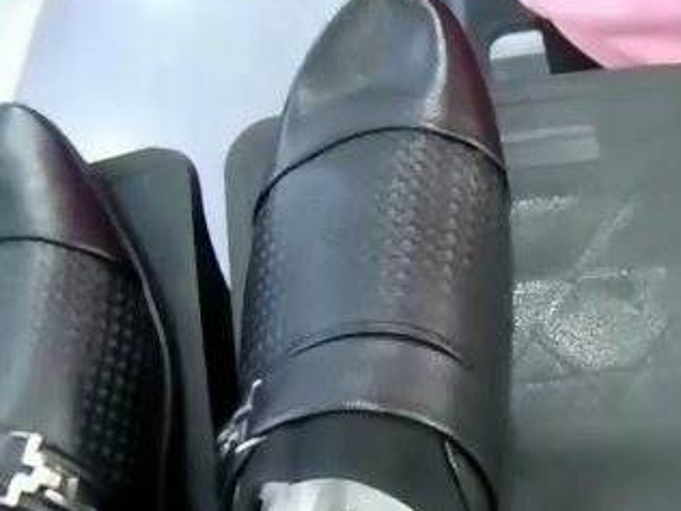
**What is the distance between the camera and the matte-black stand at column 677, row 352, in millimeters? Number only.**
246

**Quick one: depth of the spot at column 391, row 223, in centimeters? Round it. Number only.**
22

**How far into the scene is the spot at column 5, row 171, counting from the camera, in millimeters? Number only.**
287

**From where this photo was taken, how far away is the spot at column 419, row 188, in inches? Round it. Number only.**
9

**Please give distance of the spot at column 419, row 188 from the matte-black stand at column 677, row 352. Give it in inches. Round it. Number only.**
4

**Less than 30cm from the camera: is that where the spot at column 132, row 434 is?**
Yes

